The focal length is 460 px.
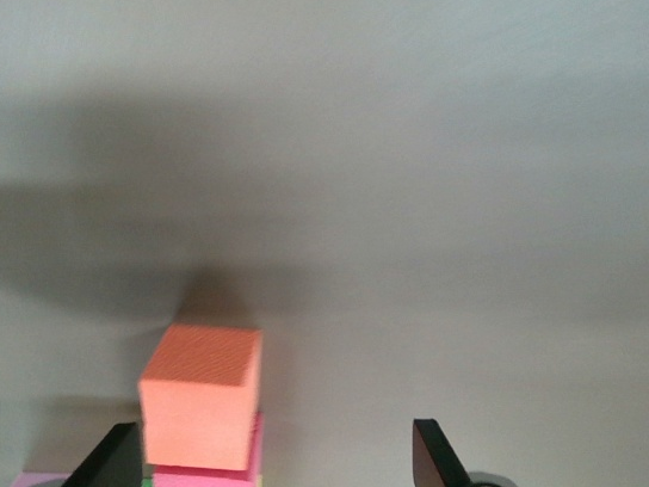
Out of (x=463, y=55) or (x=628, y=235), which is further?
(x=628, y=235)

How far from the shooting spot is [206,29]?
0.239 m

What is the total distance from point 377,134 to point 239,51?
3.37 inches

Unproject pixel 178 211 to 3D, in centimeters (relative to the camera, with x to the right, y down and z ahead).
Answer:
(-8.7, -1.9, 27.2)

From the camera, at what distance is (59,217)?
271mm

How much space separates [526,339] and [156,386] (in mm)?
234

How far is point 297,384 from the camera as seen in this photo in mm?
316

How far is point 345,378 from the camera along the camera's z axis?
31.5cm

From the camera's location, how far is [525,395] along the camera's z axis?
1.059 feet

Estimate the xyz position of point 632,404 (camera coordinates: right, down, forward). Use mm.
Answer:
(218, 114, 328)

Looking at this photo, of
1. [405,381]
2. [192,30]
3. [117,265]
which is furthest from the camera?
[405,381]

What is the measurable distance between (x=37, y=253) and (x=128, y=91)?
11.8cm

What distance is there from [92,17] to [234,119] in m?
0.087

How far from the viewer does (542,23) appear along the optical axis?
24.3cm

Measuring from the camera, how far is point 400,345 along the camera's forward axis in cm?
30.7

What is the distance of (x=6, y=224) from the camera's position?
27.2 centimetres

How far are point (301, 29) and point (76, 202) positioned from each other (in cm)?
16.2

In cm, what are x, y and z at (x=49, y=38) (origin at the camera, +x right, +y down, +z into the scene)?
(-14.4, -10.7, 23.9)

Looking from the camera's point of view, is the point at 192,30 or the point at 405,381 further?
the point at 405,381

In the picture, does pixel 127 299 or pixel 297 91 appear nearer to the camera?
pixel 297 91

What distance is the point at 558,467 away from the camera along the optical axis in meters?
0.346

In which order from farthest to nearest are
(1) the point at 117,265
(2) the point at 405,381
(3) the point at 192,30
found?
1. (2) the point at 405,381
2. (1) the point at 117,265
3. (3) the point at 192,30

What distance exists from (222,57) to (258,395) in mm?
218
